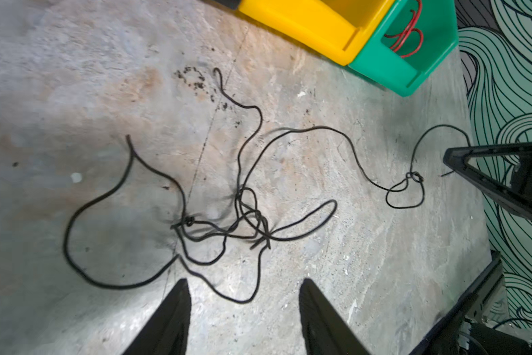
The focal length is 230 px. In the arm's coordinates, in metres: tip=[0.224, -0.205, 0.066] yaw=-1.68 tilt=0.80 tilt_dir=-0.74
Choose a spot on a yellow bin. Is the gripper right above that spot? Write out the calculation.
Yellow bin: at (335, 15)
Where the gripper would land: (191, 257)
Error right in the picture ≈ 0.095 m
Error up in the picture ≈ 0.168 m
Picture right, in the arm's axes = (cos(yaw), sin(yaw)) = (cos(-1.68), sin(-1.68)) = (-0.109, -0.994)
Picture up, in the arm's axes = (-sin(yaw), cos(yaw)) = (0.994, -0.109)
Move = error right · picture right + error up · picture up = 0.095 · (-0.109, -0.994) + 0.168 · (0.994, -0.109) = (0.157, -0.113) m
New position = tip + move = (0.224, -0.205) + (0.157, -0.113) = (0.381, -0.318) m
Distance to move = √(0.157² + (-0.113)²) = 0.193 m
Lined up (within 0.02 m)? 0.193 ≥ 0.02, so no
